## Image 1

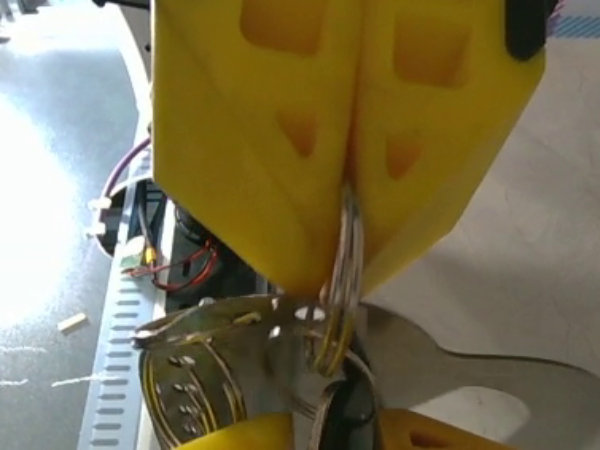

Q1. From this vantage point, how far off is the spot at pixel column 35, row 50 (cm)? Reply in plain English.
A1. Maybe 67.6 cm.

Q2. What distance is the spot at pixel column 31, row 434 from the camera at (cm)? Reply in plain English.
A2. Its depth is about 44.4 cm.

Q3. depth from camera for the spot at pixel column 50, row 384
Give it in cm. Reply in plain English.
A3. Roughly 46.5 cm.

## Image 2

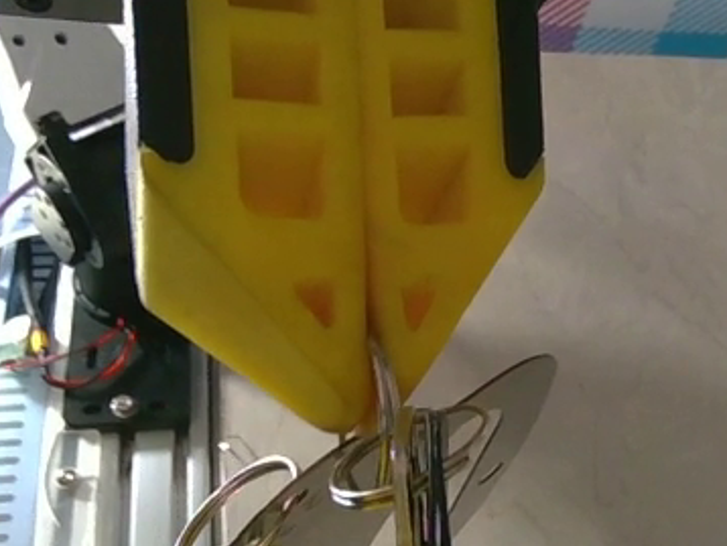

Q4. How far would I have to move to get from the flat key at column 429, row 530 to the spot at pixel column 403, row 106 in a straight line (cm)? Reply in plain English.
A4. Roughly 5.3 cm in a straight line.

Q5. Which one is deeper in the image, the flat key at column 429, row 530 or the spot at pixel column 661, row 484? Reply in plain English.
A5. The spot at pixel column 661, row 484 is more distant.

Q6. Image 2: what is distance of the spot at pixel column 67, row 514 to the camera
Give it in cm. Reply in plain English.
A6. Roughly 42.7 cm from the viewpoint.

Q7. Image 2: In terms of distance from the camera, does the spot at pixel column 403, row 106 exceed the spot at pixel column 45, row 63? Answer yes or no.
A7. no

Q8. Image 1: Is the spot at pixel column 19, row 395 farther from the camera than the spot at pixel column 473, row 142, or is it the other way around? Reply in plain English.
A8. The spot at pixel column 19, row 395, I'd say.

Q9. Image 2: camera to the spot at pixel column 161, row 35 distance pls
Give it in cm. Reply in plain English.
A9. Its depth is about 9.1 cm.

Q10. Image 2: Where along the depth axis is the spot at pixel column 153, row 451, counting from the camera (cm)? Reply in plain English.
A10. Close to 45.3 cm.

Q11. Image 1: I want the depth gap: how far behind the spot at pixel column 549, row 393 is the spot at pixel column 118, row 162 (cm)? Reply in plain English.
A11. 12.3 cm behind.

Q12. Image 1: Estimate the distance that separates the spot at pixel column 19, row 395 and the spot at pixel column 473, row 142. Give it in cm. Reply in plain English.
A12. I get 46.5 cm.

